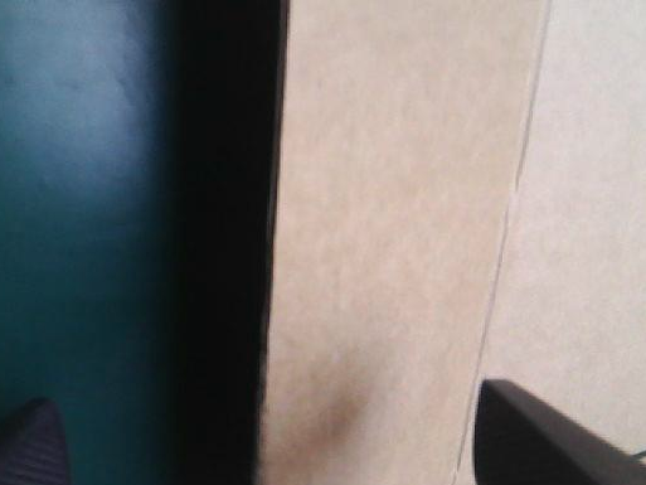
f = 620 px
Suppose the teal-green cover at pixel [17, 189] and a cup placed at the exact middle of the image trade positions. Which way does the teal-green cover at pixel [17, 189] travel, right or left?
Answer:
right
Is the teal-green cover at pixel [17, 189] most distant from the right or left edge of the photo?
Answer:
right
